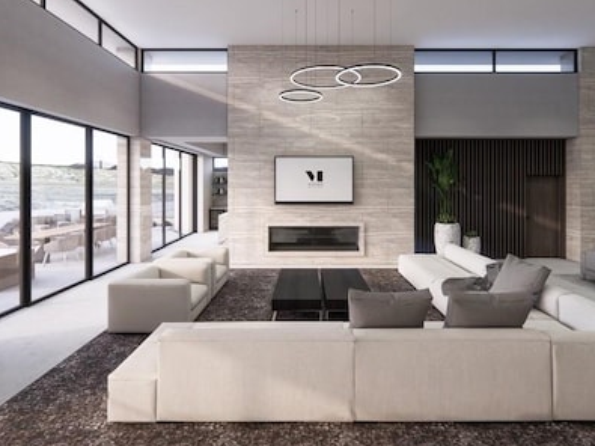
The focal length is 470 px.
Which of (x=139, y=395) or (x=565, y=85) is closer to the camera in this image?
(x=139, y=395)

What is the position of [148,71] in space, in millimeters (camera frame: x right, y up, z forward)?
(-2645, 2695, 8407)

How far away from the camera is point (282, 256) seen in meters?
8.22

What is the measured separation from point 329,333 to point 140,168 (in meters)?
6.59

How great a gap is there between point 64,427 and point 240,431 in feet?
3.24

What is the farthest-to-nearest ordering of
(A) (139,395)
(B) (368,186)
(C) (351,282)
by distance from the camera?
(B) (368,186), (C) (351,282), (A) (139,395)

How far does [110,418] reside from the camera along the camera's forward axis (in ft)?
8.80

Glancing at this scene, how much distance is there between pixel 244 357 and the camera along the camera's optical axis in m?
2.62

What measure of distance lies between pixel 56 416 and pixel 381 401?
1885mm

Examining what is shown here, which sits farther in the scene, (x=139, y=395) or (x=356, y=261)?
(x=356, y=261)

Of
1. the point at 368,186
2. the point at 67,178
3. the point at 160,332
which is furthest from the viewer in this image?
the point at 368,186

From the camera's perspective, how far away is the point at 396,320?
110 inches

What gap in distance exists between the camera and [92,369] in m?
3.54

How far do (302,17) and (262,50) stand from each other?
1364 mm

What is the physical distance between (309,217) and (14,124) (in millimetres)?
4614

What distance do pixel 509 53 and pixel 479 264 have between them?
16.9 ft

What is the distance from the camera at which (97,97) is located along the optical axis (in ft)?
22.2

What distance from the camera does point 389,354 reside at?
8.55 feet

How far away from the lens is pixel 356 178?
8199mm

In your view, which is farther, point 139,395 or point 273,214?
point 273,214

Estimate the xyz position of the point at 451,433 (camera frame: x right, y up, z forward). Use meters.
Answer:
(0.83, -1.13, 2.54)

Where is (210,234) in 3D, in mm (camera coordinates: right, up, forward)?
(-2574, -328, 14000)

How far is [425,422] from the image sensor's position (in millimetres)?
2647
